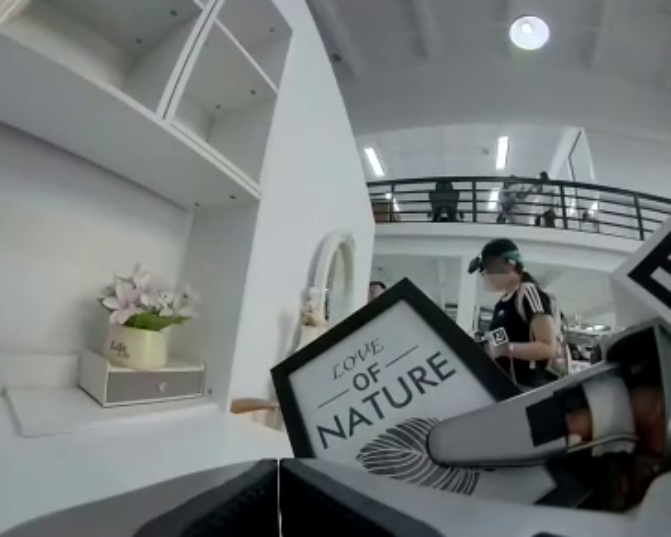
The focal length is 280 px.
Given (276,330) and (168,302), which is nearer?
(168,302)

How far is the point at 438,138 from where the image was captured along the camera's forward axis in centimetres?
505.8

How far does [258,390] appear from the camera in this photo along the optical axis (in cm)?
101.2

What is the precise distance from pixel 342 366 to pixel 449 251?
4078 millimetres

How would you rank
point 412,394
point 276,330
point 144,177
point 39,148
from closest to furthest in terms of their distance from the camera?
point 412,394 → point 39,148 → point 144,177 → point 276,330

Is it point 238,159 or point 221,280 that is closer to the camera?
point 221,280

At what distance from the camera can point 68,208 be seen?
1.366ft

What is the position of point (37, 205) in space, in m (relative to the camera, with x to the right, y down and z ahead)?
(-0.554, -0.159, 0.355)

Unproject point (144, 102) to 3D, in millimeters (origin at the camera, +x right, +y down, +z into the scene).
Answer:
(-327, -325, 413)

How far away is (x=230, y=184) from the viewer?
578mm

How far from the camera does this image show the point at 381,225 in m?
4.26

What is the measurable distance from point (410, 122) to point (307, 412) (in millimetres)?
5535

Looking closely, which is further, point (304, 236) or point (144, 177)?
point (304, 236)

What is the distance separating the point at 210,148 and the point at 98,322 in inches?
17.46

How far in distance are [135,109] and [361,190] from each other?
201.5 cm

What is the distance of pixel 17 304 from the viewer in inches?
12.09

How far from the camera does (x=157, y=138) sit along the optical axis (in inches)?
16.34

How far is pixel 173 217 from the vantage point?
2.202ft

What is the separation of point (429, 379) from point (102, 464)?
378 mm

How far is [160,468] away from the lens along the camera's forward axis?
249 mm

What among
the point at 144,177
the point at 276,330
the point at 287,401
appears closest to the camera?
the point at 287,401

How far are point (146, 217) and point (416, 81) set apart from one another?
5.31 metres

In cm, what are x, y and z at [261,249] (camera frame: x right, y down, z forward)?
(-28.0, -8.0, 105.8)
